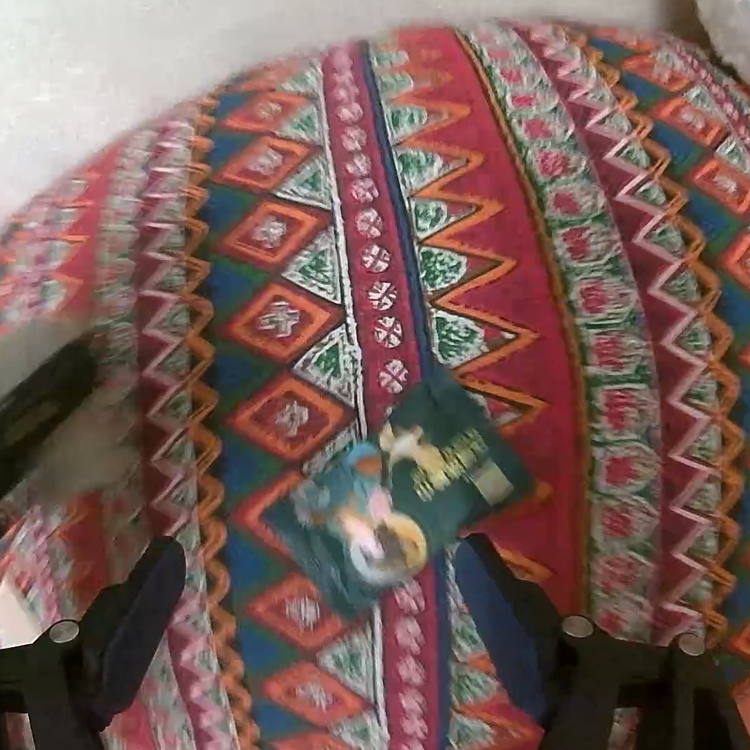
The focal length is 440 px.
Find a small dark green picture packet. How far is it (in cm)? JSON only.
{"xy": [402, 486], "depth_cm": 16.2}
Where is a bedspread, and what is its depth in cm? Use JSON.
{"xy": [649, 345], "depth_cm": 13.9}
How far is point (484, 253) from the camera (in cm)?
16.2
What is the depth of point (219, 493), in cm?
19.4
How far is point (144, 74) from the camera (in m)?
0.208
